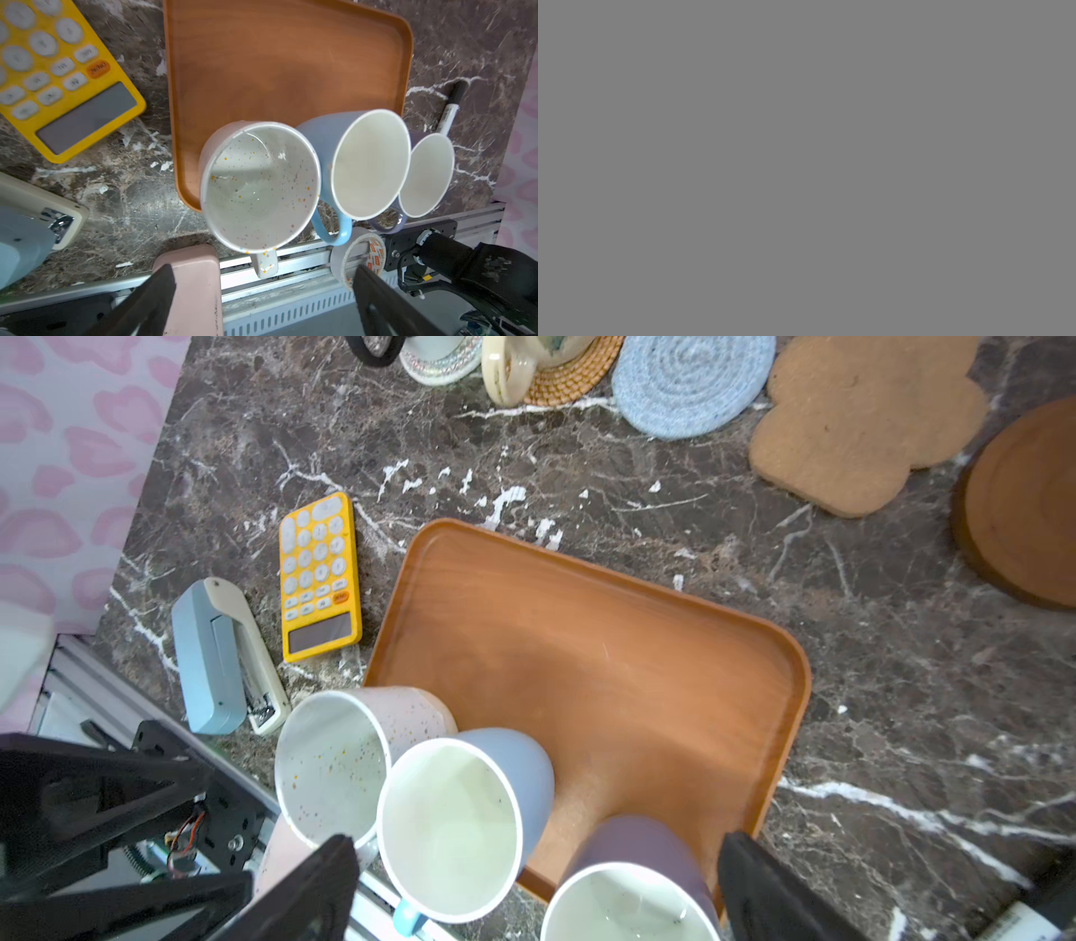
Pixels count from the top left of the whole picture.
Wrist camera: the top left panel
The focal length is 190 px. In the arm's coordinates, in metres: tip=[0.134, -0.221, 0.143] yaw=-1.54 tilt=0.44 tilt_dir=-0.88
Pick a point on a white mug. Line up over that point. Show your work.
White mug: at (259, 186)
Where the gripper would land: (234, 222)
Gap right in the image ≈ 0.041 m
Gap up in the image ≈ 0.007 m
Image right, in the arm's axes = (cos(yaw), sin(yaw)) = (cos(-1.54), sin(-1.54)) = (0.031, -1.000)
Image up, in the arm's axes = (-sin(yaw), cos(yaw)) = (1.000, 0.031)
Move = gap right * image right + gap up * image up = 0.041 * (0.031, -1.000) + 0.007 * (1.000, 0.031) = (0.008, -0.041) m
Goal = tip + move = (0.134, -0.221) + (0.008, -0.041) = (0.142, -0.262) m
Distance to move = sqrt(0.008^2 + (-0.041)^2) = 0.042 m
Already lined up (within 0.02 m)? 0.042 >= 0.02, so no
